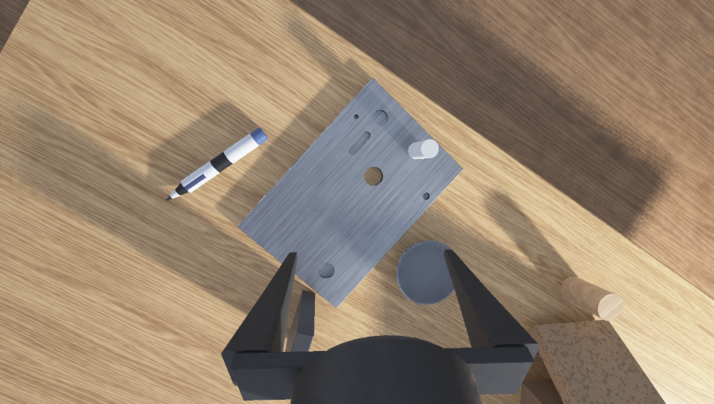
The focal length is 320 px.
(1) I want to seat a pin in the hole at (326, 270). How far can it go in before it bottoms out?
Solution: 0.4 cm
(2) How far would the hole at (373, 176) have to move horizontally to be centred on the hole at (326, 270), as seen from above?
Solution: 11.2 cm
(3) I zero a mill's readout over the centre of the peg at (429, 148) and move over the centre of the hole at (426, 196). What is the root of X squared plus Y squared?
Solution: 5.0 cm
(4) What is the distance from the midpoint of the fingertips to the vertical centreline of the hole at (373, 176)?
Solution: 4.7 cm
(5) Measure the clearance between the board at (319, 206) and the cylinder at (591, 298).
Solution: 19.3 cm
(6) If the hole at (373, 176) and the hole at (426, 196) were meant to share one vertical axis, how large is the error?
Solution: 6.2 cm
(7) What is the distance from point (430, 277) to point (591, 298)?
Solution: 17.2 cm
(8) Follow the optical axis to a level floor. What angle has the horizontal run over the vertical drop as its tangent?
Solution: 10°
